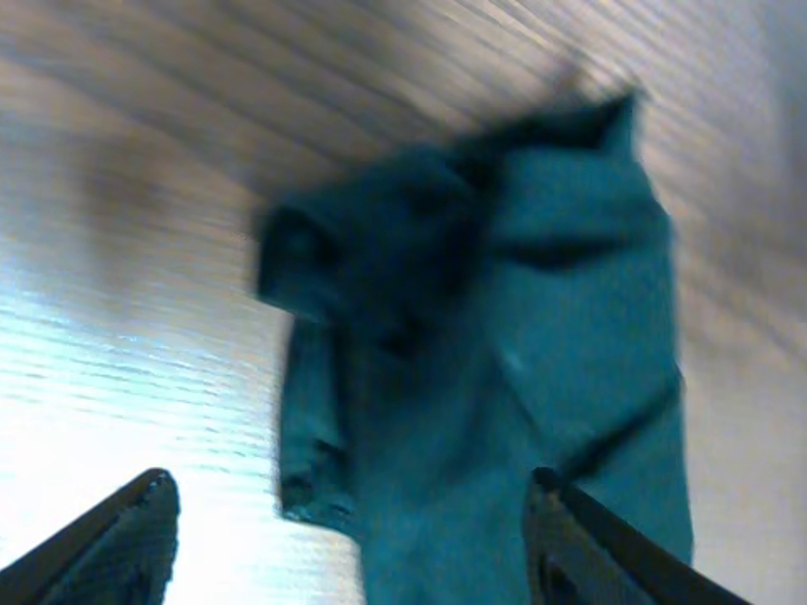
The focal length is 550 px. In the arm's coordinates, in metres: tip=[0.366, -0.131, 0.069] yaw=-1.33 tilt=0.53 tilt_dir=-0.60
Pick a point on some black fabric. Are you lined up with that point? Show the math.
Black fabric: pixel (466, 268)
Going straight down, the gripper lands at: (234, 384)
Offset right in the image ≈ 0.065 m
Offset up in the image ≈ 0.037 m
Image right, in the arm's axes = (cos(yaw), sin(yaw)) = (cos(-1.33), sin(-1.33)) = (0.238, -0.971)
Image up, in the arm's axes = (-sin(yaw), cos(yaw)) = (0.971, 0.238)
Move = offset right · image right + offset up · image up = 0.065 · (0.238, -0.971) + 0.037 · (0.971, 0.238) = (0.051, -0.054) m
New position = tip + move = (0.366, -0.131) + (0.051, -0.054) = (0.417, -0.185) m
Length of the move = √(0.051² + (-0.054)²) = 0.074 m
Lined up (within 0.02 m)? 0.074 ≥ 0.02, so no
